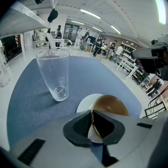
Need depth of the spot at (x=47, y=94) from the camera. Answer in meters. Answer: 0.153 meters
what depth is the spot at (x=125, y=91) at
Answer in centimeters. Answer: 23.9 centimeters
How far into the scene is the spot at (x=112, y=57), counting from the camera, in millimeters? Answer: 3761 millimeters
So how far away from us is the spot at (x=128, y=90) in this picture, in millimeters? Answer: 249 millimeters
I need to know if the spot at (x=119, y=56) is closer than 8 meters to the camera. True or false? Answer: true
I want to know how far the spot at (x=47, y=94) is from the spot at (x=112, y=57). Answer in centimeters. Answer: 511.7 centimeters
